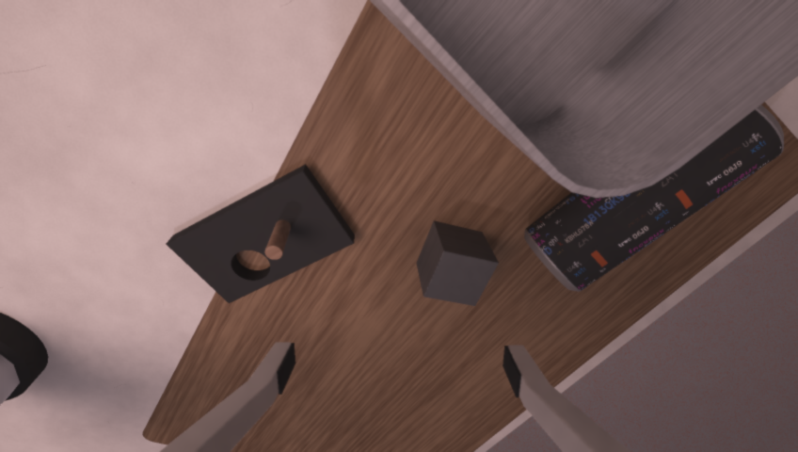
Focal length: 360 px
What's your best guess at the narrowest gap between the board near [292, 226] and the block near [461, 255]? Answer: 2.0in.
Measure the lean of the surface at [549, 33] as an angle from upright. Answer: 90°.
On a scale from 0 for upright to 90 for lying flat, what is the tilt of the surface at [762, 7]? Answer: 0°.
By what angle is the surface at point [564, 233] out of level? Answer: 62°.
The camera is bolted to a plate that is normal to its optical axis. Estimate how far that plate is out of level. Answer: 31°.
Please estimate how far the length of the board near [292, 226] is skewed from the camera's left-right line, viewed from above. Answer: 27°.
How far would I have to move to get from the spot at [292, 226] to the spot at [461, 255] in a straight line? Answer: 4.3in.
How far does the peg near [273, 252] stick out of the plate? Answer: 1.2in.
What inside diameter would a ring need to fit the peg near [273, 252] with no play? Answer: 0.4in.
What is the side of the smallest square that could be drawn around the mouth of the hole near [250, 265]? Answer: 1.0in.
